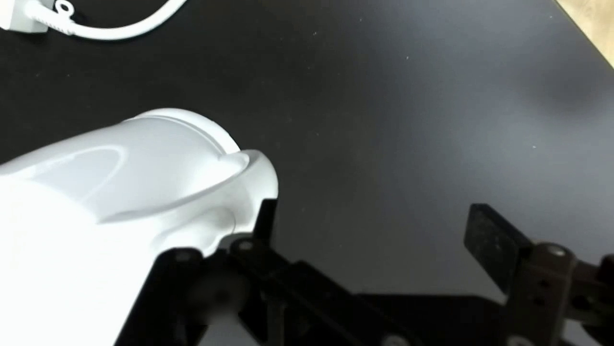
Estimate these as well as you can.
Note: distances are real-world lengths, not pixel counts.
range the spot at pixel x=430, y=200 to the spot at pixel x=52, y=294 ... 28.0 centimeters
measured depth of the spot at pixel x=48, y=331 ... 17.1 centimeters
the spot at pixel x=282, y=310 compared to the spot at pixel x=52, y=294, nearer ... The spot at pixel x=282, y=310
camera-to-spot at pixel x=451, y=36 distance ... 27.5 centimeters
depth at the spot at pixel x=430, y=200 ... 32.1 centimeters
the spot at pixel x=402, y=58 range from camera ... 28.3 centimeters
estimated depth of the spot at pixel x=555, y=72 ... 27.6 centimeters
3D distance between the spot at pixel x=555, y=72 and the spot at pixel x=48, y=331 ... 37.1 centimeters
